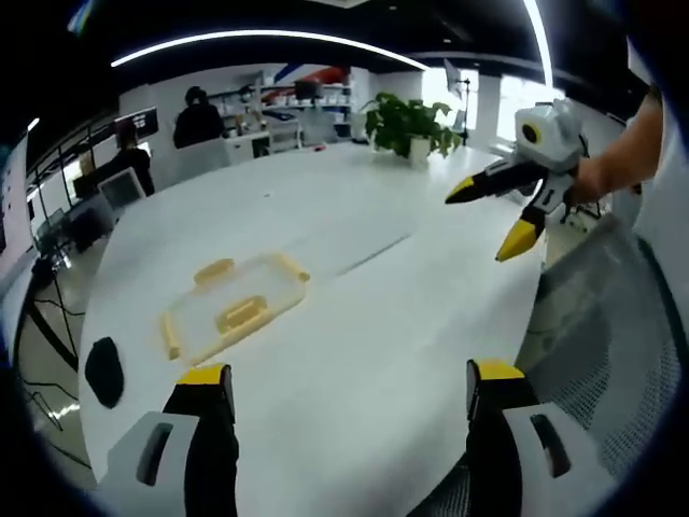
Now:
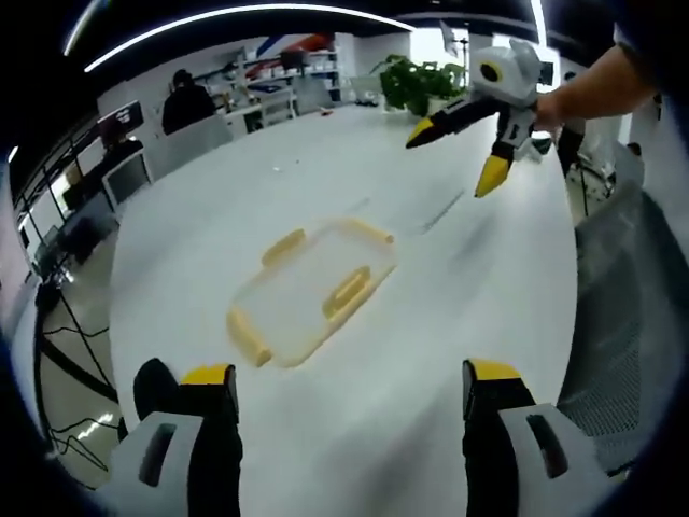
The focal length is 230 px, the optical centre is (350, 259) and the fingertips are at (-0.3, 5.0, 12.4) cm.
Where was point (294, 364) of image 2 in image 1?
[194, 364]
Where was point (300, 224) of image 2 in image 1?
[242, 253]
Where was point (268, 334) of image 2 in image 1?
[184, 336]
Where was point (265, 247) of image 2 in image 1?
[199, 268]
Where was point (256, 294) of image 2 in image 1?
[187, 305]
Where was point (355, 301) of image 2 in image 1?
[251, 324]
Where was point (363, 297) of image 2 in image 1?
[260, 323]
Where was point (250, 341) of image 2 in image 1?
[168, 339]
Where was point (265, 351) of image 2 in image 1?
[175, 348]
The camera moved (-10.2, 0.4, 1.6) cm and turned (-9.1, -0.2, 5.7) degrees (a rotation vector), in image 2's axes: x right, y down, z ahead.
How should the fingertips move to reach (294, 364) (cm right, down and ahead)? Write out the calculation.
Match in image 1: (194, 364)
Lens distortion: too large to triangulate
Depth ≈ 17.7 cm
Right of the camera ≈ -4.8 cm
Down from the camera ≈ 9.0 cm
Offset = (right, down, depth) − fingertips = (-4.8, 9.0, 17.7) − (-0.3, 5.0, 12.4) = (-4.5, 4.0, 5.3) cm
Between the fingers? no
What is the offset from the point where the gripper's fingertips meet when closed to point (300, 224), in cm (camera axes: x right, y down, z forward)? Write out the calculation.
Match in image 1: (242, 253)
Lens distortion: too large to triangulate
Depth ≈ 31.2 cm
Right of the camera = (x − centre x) × depth / focal length = (300 − 350) × 31.2 / 230 = -6.8 cm
Down from the camera = (y − centre y) × depth / focal length = (224 − 259) × 31.2 / 230 = -4.7 cm
Offset = (right, down, depth) − fingertips = (-6.8, -4.7, 31.2) − (-0.3, 5.0, 12.4) = (-6.5, -9.7, 18.8) cm
Between the fingers? no
